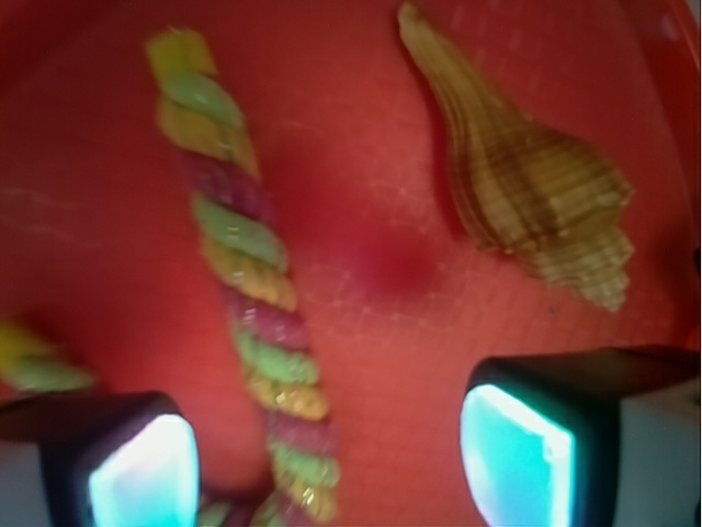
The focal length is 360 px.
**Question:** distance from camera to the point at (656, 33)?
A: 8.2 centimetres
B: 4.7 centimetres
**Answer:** A

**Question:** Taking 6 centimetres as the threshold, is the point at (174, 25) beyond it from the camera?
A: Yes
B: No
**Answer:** A

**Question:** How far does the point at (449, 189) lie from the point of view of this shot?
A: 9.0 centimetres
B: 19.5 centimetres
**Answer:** A

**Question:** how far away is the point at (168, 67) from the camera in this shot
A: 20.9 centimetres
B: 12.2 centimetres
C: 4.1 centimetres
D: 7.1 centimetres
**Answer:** D

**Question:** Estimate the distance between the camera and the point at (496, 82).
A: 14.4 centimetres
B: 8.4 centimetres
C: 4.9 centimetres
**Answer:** B

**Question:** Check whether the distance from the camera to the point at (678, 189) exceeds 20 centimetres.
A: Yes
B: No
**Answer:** B

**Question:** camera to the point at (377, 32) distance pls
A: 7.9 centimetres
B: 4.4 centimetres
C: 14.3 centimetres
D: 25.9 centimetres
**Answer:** A

